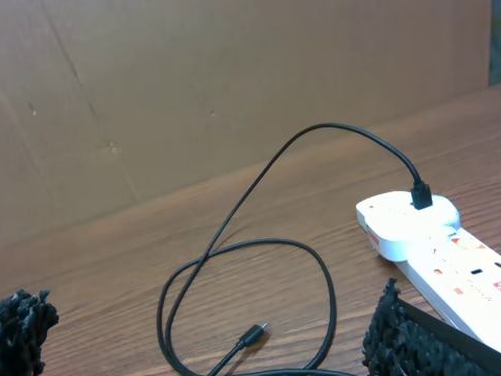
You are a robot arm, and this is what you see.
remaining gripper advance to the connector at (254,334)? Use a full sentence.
The approach-axis offset between the TCP and the connector at (254,334) is 5.5 inches.

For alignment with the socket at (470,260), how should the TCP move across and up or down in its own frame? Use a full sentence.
To line the gripper up with the socket at (470,260) in its own frame, it should move 8.0 inches right and 3.6 inches down.

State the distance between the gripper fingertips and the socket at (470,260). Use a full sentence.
From the fingertips, the distance to the socket at (470,260) comes to 10.5 inches.

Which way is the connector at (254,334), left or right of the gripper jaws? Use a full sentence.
In this image, the connector at (254,334) sits on the gripper's right.

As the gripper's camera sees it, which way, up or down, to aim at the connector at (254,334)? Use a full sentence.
For pointing at the connector at (254,334), the required shift in the wrist image is down.

